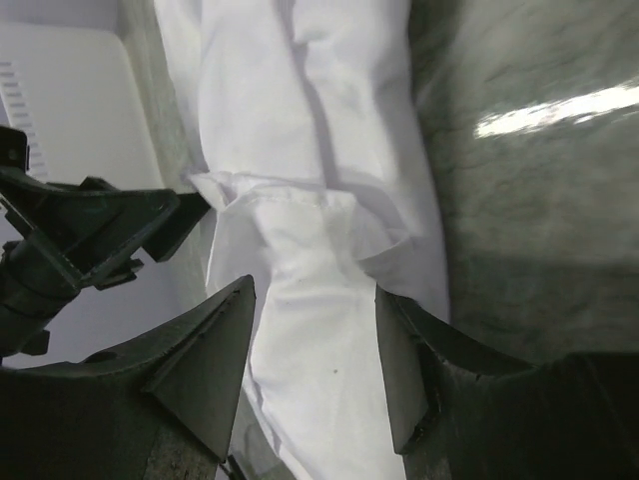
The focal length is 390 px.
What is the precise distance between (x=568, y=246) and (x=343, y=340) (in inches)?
3.90

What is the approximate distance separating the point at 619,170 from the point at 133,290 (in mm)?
843

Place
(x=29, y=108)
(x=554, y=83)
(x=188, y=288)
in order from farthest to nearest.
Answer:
(x=188, y=288) → (x=29, y=108) → (x=554, y=83)

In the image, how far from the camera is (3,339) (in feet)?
0.989

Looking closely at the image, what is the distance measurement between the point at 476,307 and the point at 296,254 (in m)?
0.081

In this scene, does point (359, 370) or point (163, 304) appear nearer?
point (359, 370)

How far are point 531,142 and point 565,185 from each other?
0.013m

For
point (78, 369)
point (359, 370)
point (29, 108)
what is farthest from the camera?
point (29, 108)

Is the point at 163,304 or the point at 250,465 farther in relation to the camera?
the point at 163,304

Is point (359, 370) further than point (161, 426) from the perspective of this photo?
Yes

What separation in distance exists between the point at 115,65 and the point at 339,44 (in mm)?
545

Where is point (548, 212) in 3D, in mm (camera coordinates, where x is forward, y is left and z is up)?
(94, -53, 6)

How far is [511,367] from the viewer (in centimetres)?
6.7

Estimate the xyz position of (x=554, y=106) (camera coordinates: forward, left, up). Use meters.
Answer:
(0.086, -0.051, 0.029)

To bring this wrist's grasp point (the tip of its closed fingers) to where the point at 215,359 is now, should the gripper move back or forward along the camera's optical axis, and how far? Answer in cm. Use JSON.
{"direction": "back", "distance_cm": 5.1}

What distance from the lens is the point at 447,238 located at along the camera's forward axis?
0.124 metres

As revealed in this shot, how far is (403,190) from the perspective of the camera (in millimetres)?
116

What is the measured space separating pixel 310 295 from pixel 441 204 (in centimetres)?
7.6

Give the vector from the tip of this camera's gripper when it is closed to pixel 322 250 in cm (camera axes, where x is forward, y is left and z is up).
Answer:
(1.0, -0.4, 1.3)

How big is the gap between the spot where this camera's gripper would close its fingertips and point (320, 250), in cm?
1.8

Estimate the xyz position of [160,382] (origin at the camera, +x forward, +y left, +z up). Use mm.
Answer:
(67, 29, -25)

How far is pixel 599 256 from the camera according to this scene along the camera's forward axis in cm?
8.6

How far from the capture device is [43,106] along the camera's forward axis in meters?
0.468

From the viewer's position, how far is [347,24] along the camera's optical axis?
0.108 meters

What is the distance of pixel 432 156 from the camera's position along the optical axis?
0.120 m

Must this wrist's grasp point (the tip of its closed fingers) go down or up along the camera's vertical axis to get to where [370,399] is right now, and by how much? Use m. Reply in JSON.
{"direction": "down", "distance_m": 0.047}

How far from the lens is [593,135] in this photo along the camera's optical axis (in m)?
0.081
